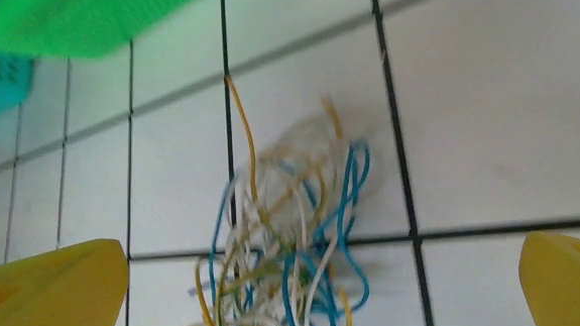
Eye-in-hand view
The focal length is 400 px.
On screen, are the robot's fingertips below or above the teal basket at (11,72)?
Below
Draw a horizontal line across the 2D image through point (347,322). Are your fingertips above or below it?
Above
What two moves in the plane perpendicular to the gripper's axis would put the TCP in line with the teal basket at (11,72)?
29.5 cm left; 6.4 cm down
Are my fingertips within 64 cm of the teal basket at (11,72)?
Yes
